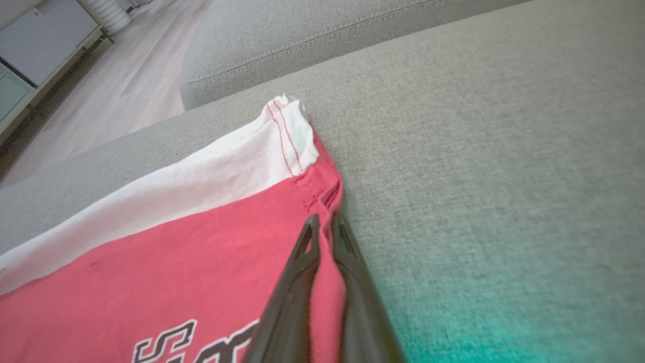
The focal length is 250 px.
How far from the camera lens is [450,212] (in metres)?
0.095

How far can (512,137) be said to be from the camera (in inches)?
4.09

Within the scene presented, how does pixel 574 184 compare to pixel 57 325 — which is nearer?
pixel 574 184

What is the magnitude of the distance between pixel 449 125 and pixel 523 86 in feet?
0.142

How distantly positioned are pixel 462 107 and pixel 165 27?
2.530 m

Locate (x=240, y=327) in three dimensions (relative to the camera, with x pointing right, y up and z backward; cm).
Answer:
(-2.9, -4.4, -8.6)

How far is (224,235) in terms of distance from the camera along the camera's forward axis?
0.371 feet

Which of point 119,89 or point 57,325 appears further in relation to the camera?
point 119,89

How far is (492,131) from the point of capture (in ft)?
0.356

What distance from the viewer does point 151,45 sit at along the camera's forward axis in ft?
5.694

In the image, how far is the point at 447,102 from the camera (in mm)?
127

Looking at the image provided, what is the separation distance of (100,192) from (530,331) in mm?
260

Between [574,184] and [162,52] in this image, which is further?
[162,52]

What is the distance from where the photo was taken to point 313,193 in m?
0.106

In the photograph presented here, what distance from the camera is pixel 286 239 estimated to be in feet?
0.333

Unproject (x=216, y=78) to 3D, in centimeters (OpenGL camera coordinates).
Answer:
(-15.1, 17.6, -35.0)

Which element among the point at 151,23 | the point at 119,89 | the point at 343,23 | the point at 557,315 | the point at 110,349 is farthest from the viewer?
the point at 151,23

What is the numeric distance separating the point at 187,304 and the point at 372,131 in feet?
0.380

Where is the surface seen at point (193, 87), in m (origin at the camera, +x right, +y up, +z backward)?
(-0.193, 0.171, -0.365)

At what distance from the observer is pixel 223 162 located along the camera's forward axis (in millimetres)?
125

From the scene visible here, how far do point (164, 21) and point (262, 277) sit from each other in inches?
107.21

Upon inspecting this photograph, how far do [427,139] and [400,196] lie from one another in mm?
34

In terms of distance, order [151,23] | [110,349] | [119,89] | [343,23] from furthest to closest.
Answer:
[151,23] > [119,89] > [343,23] > [110,349]
